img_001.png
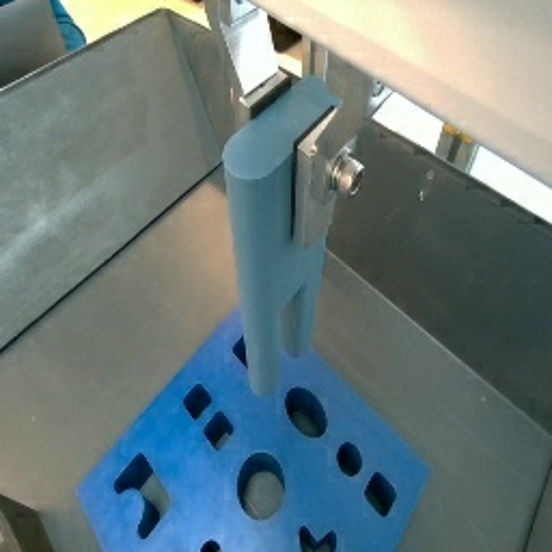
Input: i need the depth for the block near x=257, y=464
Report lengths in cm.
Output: approx. 33.2 cm
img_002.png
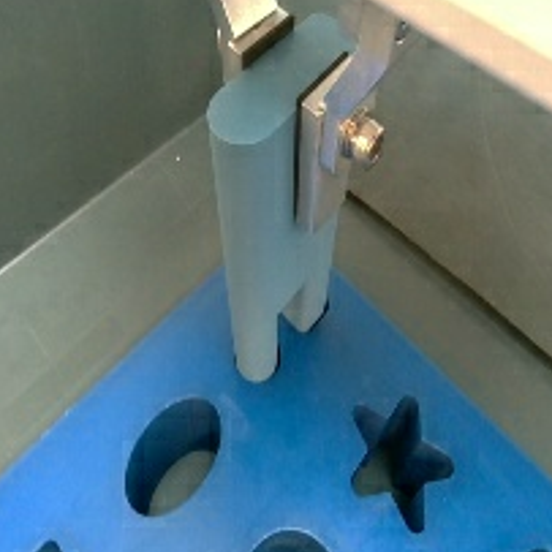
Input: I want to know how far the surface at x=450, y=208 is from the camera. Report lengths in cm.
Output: approx. 29.8 cm
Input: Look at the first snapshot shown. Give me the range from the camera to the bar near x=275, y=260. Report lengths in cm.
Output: approx. 14.2 cm
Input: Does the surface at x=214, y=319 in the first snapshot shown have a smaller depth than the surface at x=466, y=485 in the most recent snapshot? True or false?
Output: false
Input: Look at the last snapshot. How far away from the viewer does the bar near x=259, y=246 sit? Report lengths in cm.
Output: approx. 14.2 cm
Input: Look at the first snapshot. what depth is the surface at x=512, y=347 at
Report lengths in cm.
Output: approx. 36.0 cm
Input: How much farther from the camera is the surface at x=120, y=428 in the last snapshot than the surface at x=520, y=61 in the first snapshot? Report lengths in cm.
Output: 12.9 cm
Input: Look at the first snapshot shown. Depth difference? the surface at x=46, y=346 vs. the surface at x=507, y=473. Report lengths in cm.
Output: approx. 8.2 cm
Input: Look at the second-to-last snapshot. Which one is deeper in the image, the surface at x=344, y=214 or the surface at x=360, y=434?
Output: the surface at x=344, y=214
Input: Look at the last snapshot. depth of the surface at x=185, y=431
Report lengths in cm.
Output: approx. 20.9 cm
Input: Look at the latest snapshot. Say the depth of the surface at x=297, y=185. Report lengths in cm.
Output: approx. 13.6 cm
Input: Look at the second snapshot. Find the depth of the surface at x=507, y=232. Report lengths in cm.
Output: approx. 28.1 cm
